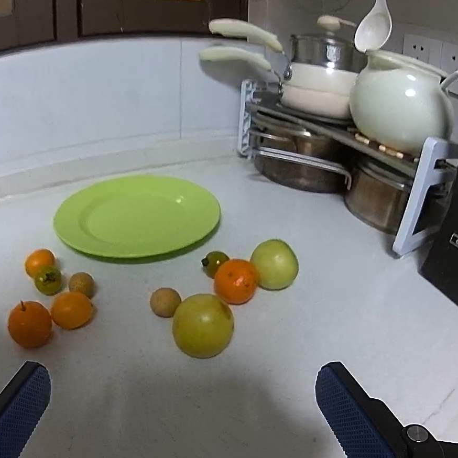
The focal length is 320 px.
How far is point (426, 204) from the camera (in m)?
0.35
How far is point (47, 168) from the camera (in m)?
0.51
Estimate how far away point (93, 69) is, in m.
0.46
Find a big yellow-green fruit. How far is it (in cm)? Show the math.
Position in the image: (203, 319)
Edges: (203, 293), (203, 358)
Size in the image = 358 - 293 = 65 px
True size ≈ 5.0 cm
Distance from the camera = focal length × true size / size in the image = 320 × 5.0 / 65 = 24.6 cm
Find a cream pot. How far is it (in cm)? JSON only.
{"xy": [401, 104], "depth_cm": 28.6}
